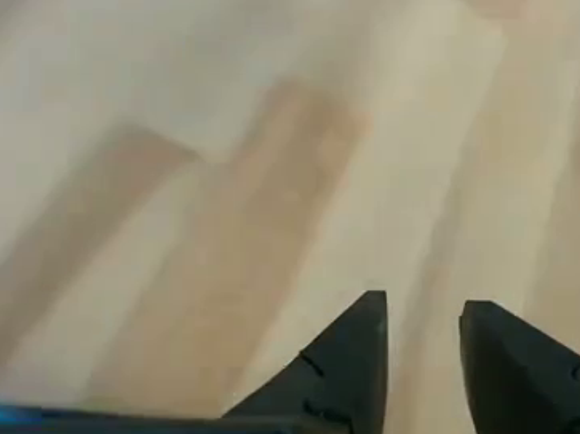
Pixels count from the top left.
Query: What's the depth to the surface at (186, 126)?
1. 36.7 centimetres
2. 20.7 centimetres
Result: 2. 20.7 centimetres
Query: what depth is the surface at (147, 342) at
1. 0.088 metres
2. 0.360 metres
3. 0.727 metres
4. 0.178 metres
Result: 4. 0.178 metres
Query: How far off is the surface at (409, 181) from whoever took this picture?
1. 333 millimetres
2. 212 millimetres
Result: 2. 212 millimetres
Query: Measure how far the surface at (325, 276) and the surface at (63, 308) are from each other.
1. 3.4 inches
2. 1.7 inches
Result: 1. 3.4 inches
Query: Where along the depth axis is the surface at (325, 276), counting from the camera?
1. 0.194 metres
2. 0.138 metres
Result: 1. 0.194 metres
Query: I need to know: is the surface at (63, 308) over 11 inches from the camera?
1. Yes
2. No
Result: 2. No
